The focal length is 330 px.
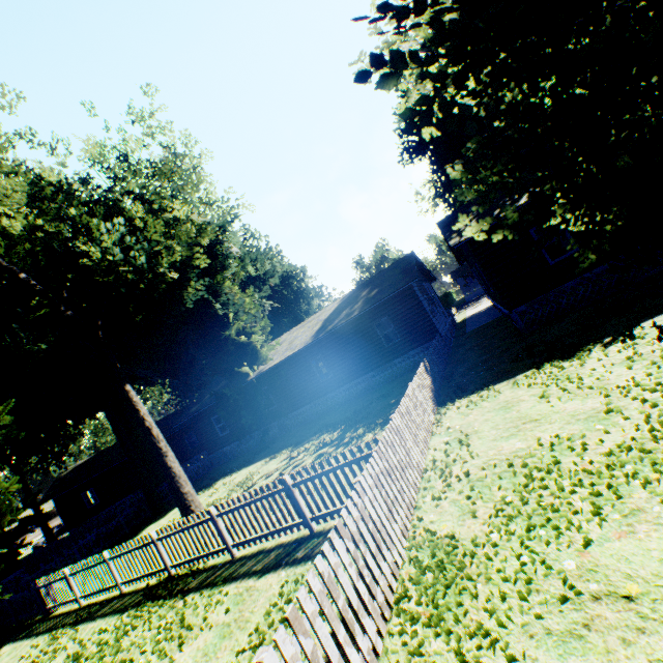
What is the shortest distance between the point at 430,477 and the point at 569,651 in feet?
12.9

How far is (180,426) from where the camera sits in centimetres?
3484

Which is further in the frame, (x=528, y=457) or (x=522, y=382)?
(x=522, y=382)

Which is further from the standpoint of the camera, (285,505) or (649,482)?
(285,505)

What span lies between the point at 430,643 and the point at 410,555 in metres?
1.41

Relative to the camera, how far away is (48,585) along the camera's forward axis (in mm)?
11766

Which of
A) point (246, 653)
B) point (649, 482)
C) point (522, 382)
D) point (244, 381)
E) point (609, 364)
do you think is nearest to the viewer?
point (649, 482)

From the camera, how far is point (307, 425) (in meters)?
21.6

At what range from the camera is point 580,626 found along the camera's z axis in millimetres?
2842

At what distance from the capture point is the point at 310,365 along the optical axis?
861 inches

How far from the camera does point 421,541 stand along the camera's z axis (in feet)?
15.9

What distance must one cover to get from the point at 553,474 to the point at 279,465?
1221cm

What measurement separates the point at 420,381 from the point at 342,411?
32.0 feet

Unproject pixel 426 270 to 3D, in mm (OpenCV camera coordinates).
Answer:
(7564, -4836, 26453)

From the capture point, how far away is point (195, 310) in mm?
21844

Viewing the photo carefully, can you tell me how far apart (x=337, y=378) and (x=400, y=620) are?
17.4m

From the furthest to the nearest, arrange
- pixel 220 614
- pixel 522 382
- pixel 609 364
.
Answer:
pixel 522 382
pixel 609 364
pixel 220 614

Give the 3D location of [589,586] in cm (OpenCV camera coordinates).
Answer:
(238, 235, 305)

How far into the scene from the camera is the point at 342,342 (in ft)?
68.2

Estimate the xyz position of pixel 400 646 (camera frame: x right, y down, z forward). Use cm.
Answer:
(74, 338, 355)

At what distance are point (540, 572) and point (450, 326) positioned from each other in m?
23.2

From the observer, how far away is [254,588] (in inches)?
245
